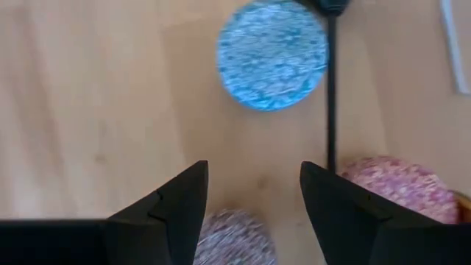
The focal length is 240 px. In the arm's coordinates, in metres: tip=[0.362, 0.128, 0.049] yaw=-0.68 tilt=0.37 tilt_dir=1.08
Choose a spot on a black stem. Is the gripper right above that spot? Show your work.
Black stem: at (333, 19)
Going straight down, the gripper lands at: (255, 158)
Offset right in the picture: about 0.053 m
Offset up in the picture: about 0.097 m
Picture right, in the arm's axes = (cos(yaw), sin(yaw)) = (cos(-0.68), sin(-0.68)) = (0.778, -0.629)
Picture up, in the arm's axes = (-sin(yaw), cos(yaw)) = (0.629, 0.778)
Move = offset right * picture right + offset up * picture up = 0.053 * (0.778, -0.629) + 0.097 * (0.629, 0.778) = (0.102, 0.042) m
New position = tip + move = (0.362, 0.128) + (0.102, 0.042) = (0.464, 0.170) m
Distance to move = sqrt(0.102^2 + 0.042^2) = 0.110 m
Lined up (within 0.02 m)? 0.110 >= 0.02, so no
